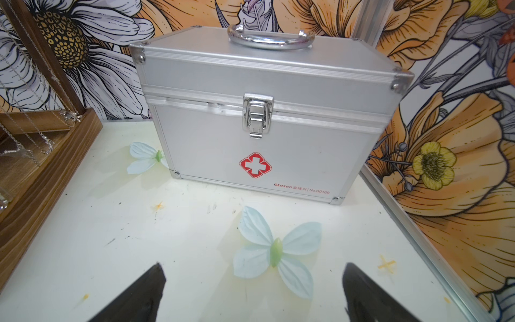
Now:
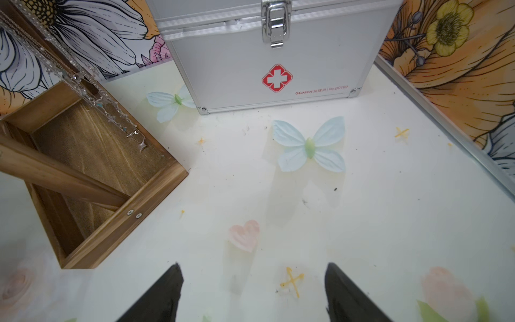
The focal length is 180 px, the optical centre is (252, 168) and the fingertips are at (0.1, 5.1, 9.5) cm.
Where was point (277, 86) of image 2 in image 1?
[255, 172]
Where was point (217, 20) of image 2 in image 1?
[201, 99]
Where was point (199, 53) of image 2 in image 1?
[180, 122]
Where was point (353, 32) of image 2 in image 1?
[334, 145]
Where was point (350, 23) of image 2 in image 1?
[330, 136]
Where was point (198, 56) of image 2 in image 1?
[179, 124]
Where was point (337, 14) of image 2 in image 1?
[318, 125]
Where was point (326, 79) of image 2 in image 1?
[306, 179]
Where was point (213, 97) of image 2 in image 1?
[188, 164]
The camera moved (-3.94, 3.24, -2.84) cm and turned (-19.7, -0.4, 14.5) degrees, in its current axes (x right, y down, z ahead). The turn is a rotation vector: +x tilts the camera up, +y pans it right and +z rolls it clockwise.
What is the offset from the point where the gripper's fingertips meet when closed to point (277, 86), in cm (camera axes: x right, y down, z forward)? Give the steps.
Match in image 1: (255, 172)
Lens distortion: small
Corrected for the turn = (255, 172) rotated by (19.7, 0.4, -14.5) degrees = (249, 108)
Parallax in x = 249 − 277 = -28 px
Pixels from centre = 249 − 252 = -3 px
Depth = (focal length × move right − pixels from centre × move ahead) ÷ parallax = (180 × (-3.94) − (-3) × (-2.84)) ÷ (-28) = (-709.2 − 8.52) ÷ (-28) = -717.72 ÷ (-28) = 25.6 cm
Right of the camera ≈ 3.5 cm
Down from the camera ≈ -10.9 cm
From the fingertips = (right, down, depth) − fingertips = (3.5, -10.9, 25.6) − (0.1, 5.1, 9.5) = (3.4, -16.0, 16.1) cm
Is that point where the fingertips would close? no
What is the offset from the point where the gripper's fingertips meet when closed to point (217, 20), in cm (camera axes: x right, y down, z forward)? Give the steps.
Match in image 1: (201, 99)
Lens distortion: small
Corrected for the turn = (201, 99) rotated by (19.7, 0.4, -14.5) degrees = (164, 35)
Parallax in x = 164 − 217 = -53 px
Pixels from centre = 164 − 252 = -88 px
Depth = (focal length × move right − pixels from centre × move ahead) ÷ parallax = (180 × (-3.94) − (-88) × (-2.84)) ÷ (-53) = (-709.2 − 249.92) ÷ (-53) = -959.12 ÷ (-53) = 18.1 cm
Right of the camera ≈ -3.5 cm
Down from the camera ≈ -13.9 cm
From the fingertips = (right, down, depth) − fingertips = (-3.5, -13.9, 18.1) − (0.1, 5.1, 9.5) = (-3.6, -19.0, 8.6) cm
Is that point where the fingertips would close? no
